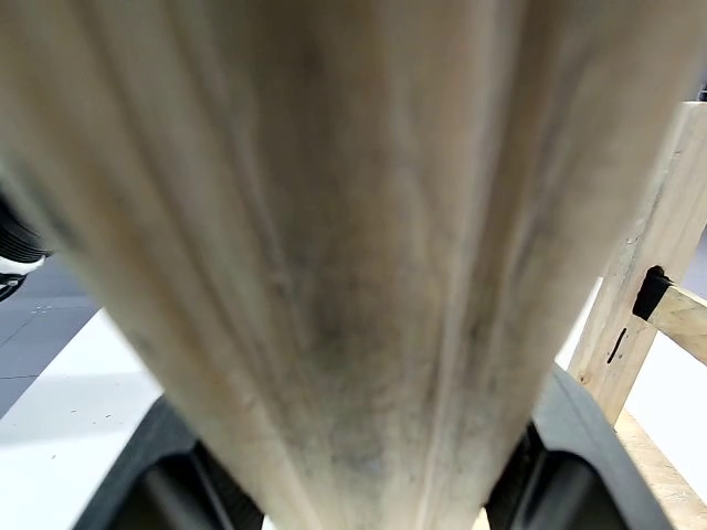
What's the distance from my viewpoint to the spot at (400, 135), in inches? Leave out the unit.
1.7
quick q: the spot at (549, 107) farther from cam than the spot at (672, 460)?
no
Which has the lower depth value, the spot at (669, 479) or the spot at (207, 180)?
spot at (207, 180)
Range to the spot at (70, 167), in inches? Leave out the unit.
1.6
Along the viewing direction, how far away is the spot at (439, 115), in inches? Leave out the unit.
1.6
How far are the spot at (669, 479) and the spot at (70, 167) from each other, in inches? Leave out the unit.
13.3
